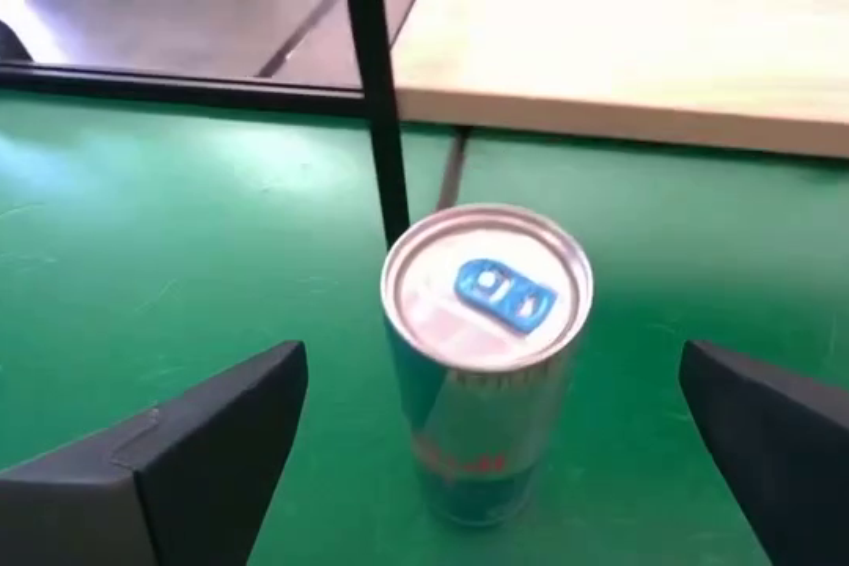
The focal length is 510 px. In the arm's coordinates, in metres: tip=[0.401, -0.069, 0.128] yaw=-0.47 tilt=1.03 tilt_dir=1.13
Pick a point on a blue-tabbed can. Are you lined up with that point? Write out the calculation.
Blue-tabbed can: pixel (488, 360)
Where the gripper would land if lowered straight down: (506, 395)
Gap right in the image: about -0.004 m
Gap up in the image: about 0.004 m
Image right, in the arm's axes = (cos(yaw), sin(yaw)) = (cos(-0.47), sin(-0.47)) = (0.892, -0.453)
Image up, in the arm's axes = (-sin(yaw), cos(yaw)) = (0.453, 0.892)
Move = gap right * image right + gap up * image up = -0.004 * (0.892, -0.453) + 0.004 * (0.453, 0.892) = (-0.002, 0.005) m
Target = tip + move = (0.401, -0.069) + (-0.002, 0.005) = (0.399, -0.064) m
Distance to move = sqrt((-0.002)^2 + 0.005^2) = 0.005 m
Lined up (within 0.02 m)? 0.005 < 0.02, so yes
